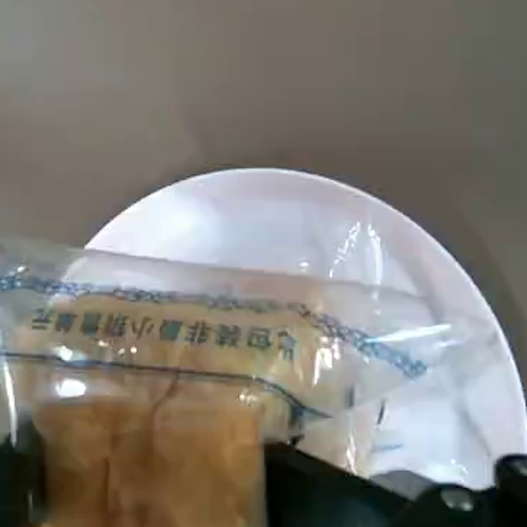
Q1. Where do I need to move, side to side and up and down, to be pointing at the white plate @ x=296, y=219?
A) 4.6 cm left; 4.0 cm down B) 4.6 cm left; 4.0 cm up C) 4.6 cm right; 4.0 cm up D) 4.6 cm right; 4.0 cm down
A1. C

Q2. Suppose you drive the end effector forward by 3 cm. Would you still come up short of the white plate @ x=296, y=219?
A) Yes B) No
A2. A

